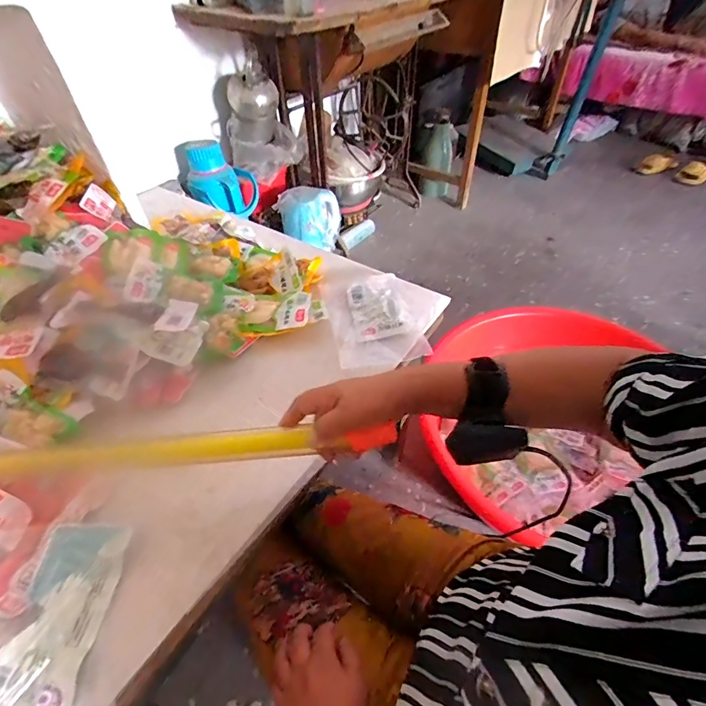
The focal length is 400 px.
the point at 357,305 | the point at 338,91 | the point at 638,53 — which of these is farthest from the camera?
the point at 638,53

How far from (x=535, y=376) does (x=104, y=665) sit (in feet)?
1.509

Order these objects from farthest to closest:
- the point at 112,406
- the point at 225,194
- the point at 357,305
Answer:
1. the point at 225,194
2. the point at 357,305
3. the point at 112,406

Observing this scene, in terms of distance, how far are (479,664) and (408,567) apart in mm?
255

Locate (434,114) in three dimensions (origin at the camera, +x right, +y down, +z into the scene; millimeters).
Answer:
(342, -1005, 1667)

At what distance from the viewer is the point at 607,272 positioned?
145.3cm

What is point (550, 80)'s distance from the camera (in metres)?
2.056

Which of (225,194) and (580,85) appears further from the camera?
(580,85)

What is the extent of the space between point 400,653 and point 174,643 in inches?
9.26

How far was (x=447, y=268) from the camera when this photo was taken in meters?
1.583

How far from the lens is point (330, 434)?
0.343m

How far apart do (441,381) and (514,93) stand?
227.9cm

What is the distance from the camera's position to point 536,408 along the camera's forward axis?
38.6 cm

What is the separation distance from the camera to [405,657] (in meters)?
0.426

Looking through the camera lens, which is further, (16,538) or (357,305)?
(357,305)

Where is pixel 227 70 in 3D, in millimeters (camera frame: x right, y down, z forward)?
(-384, -865, 1212)

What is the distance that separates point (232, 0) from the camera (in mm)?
1041

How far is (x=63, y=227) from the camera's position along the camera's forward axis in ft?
1.909

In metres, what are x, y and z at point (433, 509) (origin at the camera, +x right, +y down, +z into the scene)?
(0.182, 0.354, 0.894)

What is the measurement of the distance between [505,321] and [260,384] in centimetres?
73.0

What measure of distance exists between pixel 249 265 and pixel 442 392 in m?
0.471

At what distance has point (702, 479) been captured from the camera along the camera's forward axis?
8.87 inches

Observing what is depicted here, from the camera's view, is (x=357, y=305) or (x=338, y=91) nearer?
(x=357, y=305)
